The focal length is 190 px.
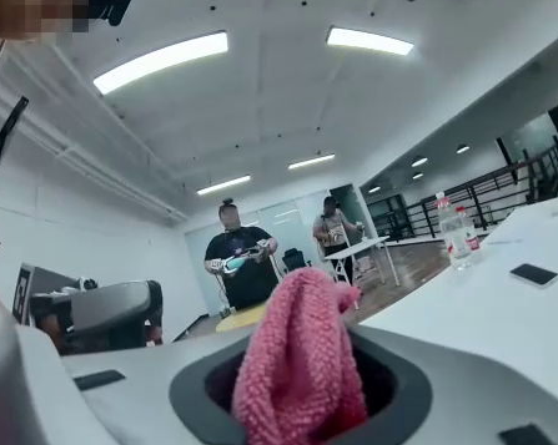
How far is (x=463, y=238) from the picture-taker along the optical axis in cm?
47.5

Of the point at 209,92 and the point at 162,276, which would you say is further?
the point at 162,276

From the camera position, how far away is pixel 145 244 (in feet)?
10.783

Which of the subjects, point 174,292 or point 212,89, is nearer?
point 212,89

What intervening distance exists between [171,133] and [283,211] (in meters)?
3.212

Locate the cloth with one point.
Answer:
[295, 395]

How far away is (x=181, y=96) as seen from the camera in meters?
2.386

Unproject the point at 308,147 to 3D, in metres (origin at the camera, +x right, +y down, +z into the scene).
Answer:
(0.814, -2.121, 5.030)

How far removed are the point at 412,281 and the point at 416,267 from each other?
54.8cm

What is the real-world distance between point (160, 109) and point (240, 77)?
4.300 feet

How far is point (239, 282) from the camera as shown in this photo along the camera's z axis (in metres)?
1.541

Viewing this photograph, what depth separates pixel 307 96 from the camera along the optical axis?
3164 mm

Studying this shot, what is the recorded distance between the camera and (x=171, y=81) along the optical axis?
2.075 metres

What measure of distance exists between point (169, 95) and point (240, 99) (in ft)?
3.725

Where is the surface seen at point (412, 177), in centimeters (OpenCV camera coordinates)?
(416.7, -144.4, 494.0)

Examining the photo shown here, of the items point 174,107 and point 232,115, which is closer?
point 174,107

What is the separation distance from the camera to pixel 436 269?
1.976 metres

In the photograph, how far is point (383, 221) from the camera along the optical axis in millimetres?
4846
